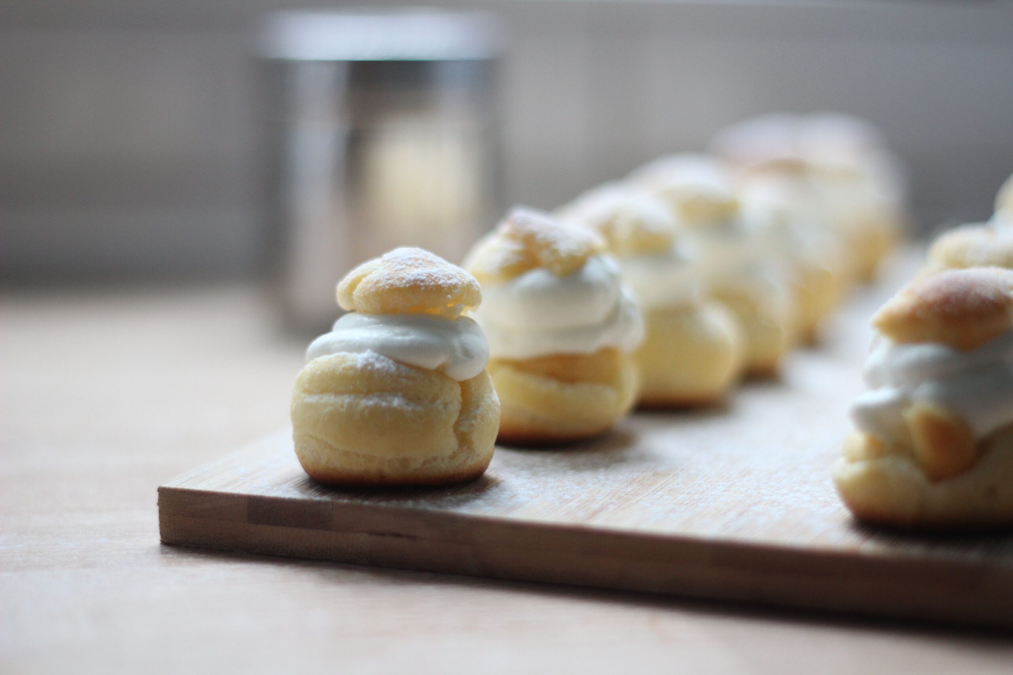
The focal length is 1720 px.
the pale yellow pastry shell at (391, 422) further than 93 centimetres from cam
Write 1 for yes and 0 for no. 0
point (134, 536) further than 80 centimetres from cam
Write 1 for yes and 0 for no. 0
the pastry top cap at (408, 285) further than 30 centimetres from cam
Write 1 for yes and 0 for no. 1
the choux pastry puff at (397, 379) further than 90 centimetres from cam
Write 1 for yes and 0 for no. 0
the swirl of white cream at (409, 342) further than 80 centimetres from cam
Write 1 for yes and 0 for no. 0
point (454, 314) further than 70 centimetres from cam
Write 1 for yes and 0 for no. 0
